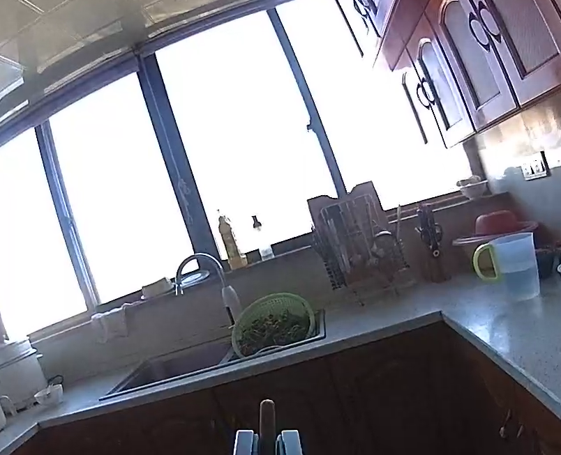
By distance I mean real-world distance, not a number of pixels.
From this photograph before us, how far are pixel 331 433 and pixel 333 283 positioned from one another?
610mm

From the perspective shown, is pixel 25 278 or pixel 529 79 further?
pixel 25 278

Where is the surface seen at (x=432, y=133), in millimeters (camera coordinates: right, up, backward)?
(623, 414, -1683)

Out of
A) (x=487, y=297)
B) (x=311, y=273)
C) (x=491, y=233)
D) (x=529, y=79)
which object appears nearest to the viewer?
(x=529, y=79)

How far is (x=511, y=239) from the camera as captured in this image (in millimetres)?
1038

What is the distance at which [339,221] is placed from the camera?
1.60m

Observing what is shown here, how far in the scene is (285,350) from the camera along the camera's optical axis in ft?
4.11

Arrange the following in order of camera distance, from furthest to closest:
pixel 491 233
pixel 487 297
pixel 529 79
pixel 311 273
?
pixel 311 273 > pixel 491 233 > pixel 487 297 > pixel 529 79

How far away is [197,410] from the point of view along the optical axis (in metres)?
1.22

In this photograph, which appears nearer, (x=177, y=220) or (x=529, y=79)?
(x=529, y=79)

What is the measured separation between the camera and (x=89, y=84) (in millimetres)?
1953

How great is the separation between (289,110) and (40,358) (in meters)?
1.73

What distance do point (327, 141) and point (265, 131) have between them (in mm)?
284

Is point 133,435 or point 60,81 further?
point 60,81

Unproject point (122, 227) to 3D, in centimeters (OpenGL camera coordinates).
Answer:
(-76.6, 2.3, -200.7)

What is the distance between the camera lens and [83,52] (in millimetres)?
1807

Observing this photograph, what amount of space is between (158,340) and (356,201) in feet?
3.49

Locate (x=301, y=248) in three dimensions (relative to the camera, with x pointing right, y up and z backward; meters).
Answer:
(0.089, -0.087, -1.796)

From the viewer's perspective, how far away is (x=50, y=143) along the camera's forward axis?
1.99 m

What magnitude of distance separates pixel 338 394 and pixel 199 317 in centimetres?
83.4

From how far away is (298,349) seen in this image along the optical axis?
1233 mm

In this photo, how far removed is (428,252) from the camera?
1.66m

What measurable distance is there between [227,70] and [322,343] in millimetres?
1375
